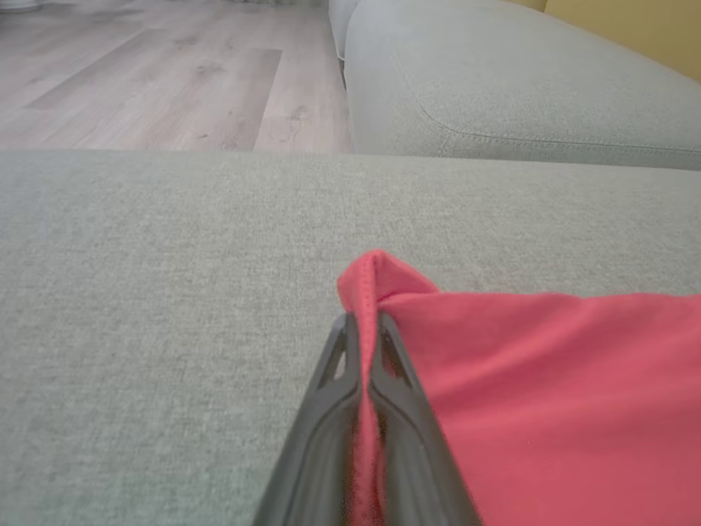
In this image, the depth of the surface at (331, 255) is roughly 18.3 cm.
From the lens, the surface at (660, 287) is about 17.5 cm away.
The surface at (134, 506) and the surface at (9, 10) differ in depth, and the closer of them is the surface at (134, 506).
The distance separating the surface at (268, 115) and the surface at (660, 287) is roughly 133.6 cm.
